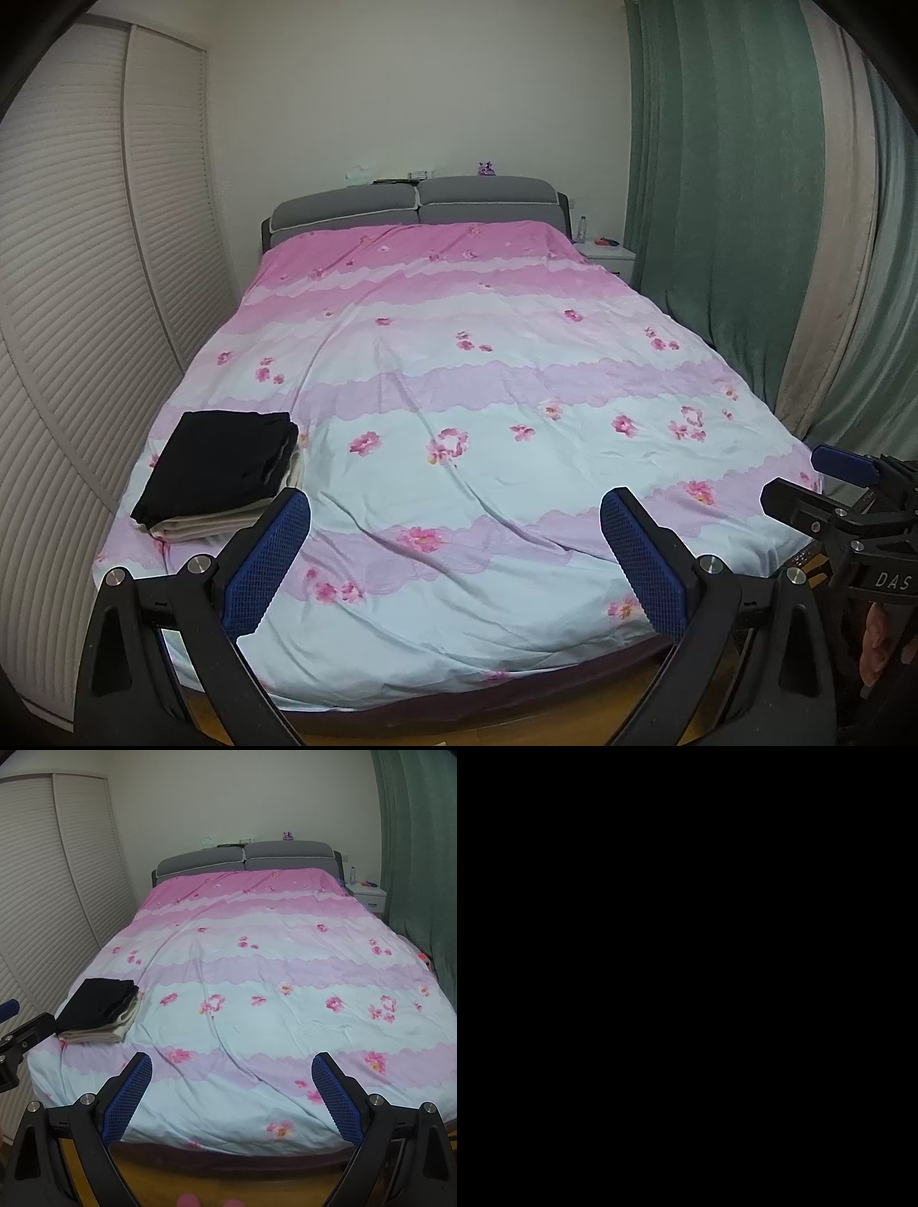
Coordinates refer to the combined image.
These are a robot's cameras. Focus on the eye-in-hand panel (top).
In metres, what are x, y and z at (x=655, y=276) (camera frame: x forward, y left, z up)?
(1.963, -1.311, 0.729)

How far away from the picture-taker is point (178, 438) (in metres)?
0.572

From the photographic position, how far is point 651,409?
0.737 metres

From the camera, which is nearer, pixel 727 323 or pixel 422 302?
pixel 422 302

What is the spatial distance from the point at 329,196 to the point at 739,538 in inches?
90.47

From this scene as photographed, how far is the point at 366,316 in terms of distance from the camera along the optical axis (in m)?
1.039

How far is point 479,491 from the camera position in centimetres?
59.5

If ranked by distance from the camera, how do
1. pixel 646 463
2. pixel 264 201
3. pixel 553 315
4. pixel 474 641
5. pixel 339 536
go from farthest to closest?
pixel 264 201 → pixel 553 315 → pixel 646 463 → pixel 339 536 → pixel 474 641

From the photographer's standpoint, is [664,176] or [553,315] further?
[664,176]

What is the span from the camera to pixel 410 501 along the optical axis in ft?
1.900

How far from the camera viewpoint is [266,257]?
1477 millimetres

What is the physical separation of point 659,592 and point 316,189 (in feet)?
7.989

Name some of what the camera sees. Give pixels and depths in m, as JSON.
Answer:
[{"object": "floral duvet", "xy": [487, 373], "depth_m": 0.814}, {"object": "grey headboard", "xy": [412, 209], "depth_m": 1.843}, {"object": "black pants", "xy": [220, 462], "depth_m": 0.523}, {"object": "bed", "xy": [517, 620], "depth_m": 0.393}, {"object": "folded cream garment", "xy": [229, 520], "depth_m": 0.483}]

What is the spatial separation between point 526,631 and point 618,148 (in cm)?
274.4

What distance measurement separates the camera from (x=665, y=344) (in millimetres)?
913

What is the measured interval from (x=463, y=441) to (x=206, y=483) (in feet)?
1.610

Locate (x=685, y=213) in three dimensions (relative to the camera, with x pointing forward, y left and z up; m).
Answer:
(1.528, -1.322, 0.999)

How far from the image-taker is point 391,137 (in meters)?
1.774
